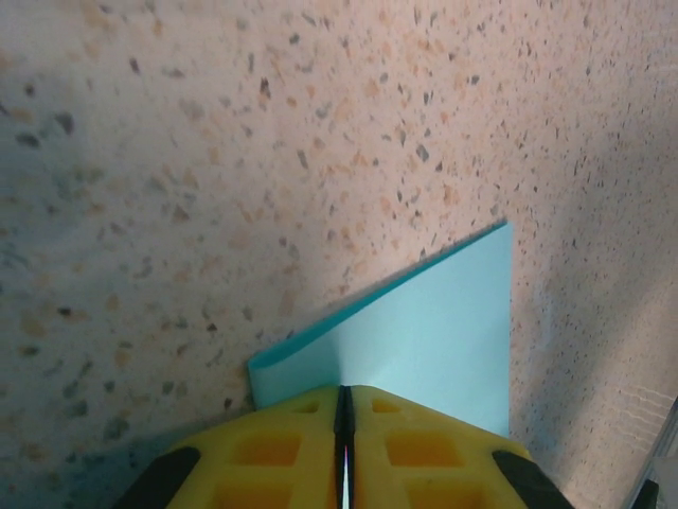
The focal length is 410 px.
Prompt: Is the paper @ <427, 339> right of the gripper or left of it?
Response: Right

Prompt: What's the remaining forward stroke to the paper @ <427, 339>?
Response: 2.4 cm

